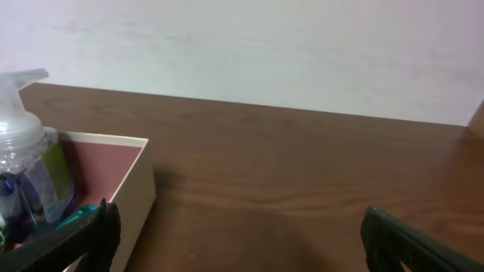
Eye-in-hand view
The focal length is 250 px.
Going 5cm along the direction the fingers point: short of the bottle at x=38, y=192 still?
yes

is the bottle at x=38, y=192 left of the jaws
yes

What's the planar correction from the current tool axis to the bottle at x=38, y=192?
19.4cm to the left and 7.5cm down

